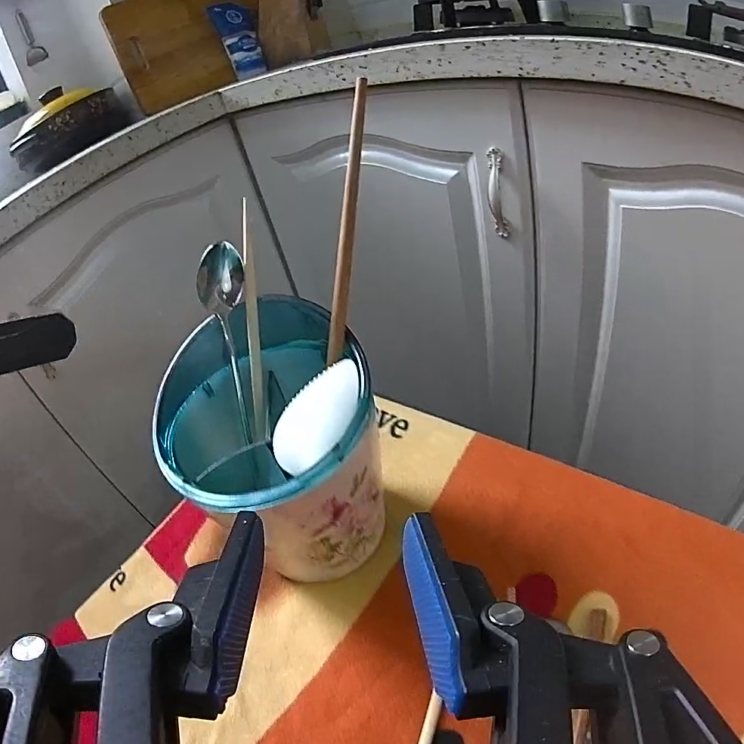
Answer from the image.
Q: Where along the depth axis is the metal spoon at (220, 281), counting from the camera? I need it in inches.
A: 10 in.
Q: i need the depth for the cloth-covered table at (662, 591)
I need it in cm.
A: 21 cm.
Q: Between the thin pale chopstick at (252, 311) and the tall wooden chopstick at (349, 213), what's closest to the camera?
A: The tall wooden chopstick.
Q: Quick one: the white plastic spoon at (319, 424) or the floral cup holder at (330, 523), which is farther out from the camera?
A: The floral cup holder.
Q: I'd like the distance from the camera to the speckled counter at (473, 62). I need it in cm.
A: 33 cm.
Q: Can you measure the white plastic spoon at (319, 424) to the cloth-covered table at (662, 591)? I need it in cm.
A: 23 cm.
